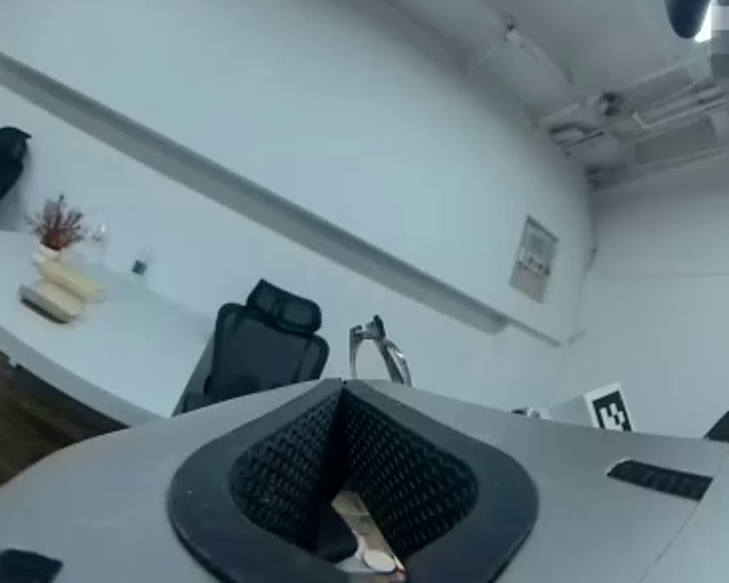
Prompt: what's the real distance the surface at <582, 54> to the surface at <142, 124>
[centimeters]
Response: I'd say 274.9 cm.

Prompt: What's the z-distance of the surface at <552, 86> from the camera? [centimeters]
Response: It's about 172.2 cm away.

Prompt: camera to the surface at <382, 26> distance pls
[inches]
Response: 57.9 in from the camera.

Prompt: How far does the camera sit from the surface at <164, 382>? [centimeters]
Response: Maybe 66.0 cm.

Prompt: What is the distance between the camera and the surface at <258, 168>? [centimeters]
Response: 132.0 cm.

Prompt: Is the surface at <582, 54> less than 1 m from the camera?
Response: no

